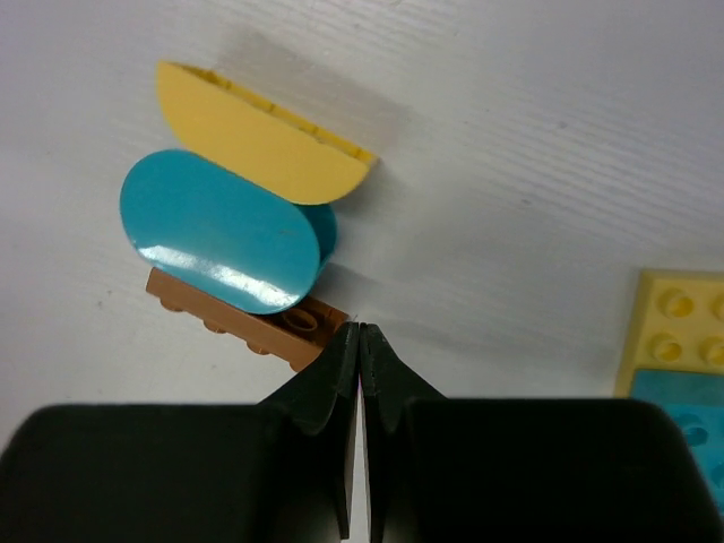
1. Distance of the point at (190,378) from the lens? Answer in a sentence.
The point at (190,378) appears at a camera distance of 18.5 cm.
2. is the point at (550,250) more distant from the lens than the point at (213,126)
(Y/N)
Y.
3. I need the actual distance from the point at (213,126) to the point at (190,217), not the on-screen one. Answer in a sentence.
The distance separating the point at (213,126) and the point at (190,217) is roughly 2.7 cm.
4. I want to know how far the point at (153,321) is from the camera. Answer in a sentence.
The range from the camera to the point at (153,321) is 17.9 cm.
5. Between the point at (550,250) and the point at (153,321), how far is it? Answer in a sentence.
A straight line from the point at (153,321) to the point at (550,250) would be 15.3 cm long.
6. In this picture, how far from the camera is the point at (190,217)? Answer in a sentence.
The range from the camera to the point at (190,217) is 13.0 cm.
